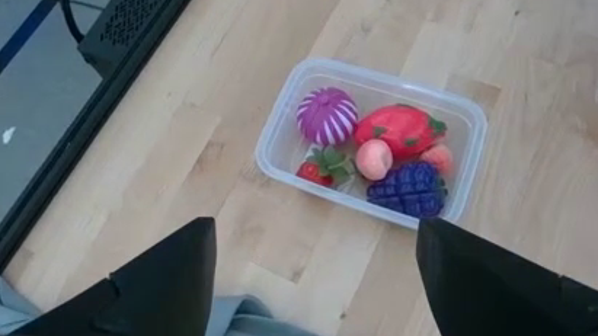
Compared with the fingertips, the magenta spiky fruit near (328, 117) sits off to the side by 3.3 cm to the right.
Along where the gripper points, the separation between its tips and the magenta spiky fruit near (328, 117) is 30.5 cm.
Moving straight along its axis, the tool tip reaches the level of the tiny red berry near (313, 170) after 28.0 cm.
